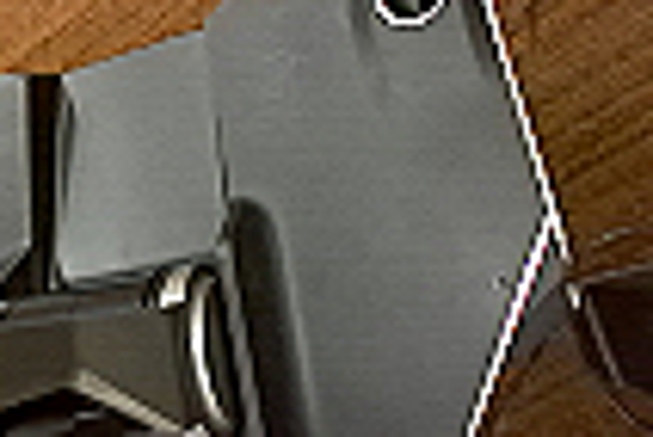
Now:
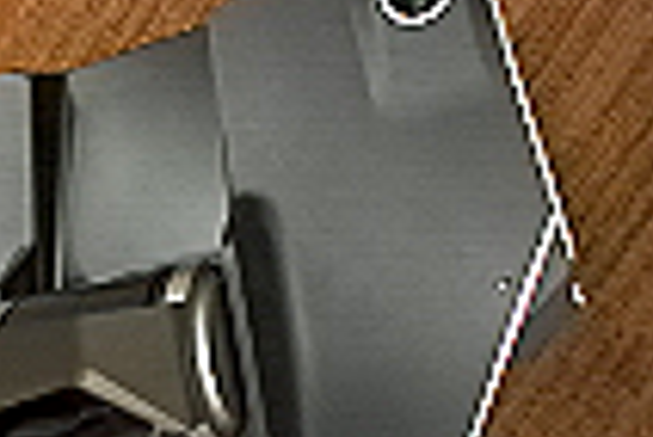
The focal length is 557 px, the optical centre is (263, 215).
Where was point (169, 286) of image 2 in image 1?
[165, 287]
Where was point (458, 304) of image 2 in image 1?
[454, 305]
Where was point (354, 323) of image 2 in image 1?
[350, 324]
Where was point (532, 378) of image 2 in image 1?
[530, 379]
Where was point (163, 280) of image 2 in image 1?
[158, 281]
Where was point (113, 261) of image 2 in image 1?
[110, 262]
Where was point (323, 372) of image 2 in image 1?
[319, 373]
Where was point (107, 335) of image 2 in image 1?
[101, 336]
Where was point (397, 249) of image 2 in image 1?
[393, 250]
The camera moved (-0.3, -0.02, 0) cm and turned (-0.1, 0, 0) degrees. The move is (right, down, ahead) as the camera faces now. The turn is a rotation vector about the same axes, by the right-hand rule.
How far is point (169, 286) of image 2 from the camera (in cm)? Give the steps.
Same point in image 1: (165, 287)
Lens distortion: small
With the camera's turn undone = (165, 287) rotated by (0.1, 0, 0) degrees = (165, 286)
Shift in x = 165 - 169 = -4 px, too small to triangulate
Depth by eye ≈ 36.1 cm
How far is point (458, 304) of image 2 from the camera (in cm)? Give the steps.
Same point in image 1: (454, 305)
Lens distortion: small
With the camera's turn undone = (454, 305) rotated by (0.1, 0, 0) degrees = (454, 304)
Shift in x = 454 - 458 = -4 px, too small to triangulate
Depth by eye ≈ 39.8 cm
